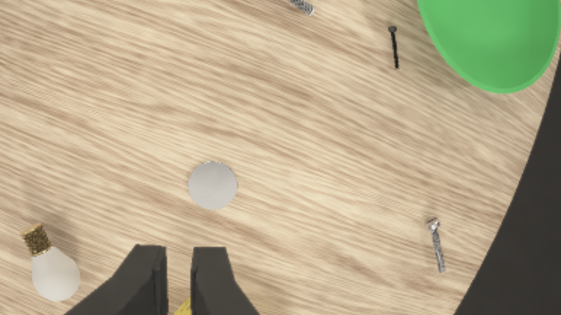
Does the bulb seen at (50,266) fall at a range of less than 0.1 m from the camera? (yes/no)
No

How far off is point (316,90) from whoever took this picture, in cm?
20

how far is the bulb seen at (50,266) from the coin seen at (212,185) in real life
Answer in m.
0.10

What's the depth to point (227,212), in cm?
21

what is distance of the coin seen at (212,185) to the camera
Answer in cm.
20

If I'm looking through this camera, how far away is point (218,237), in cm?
21

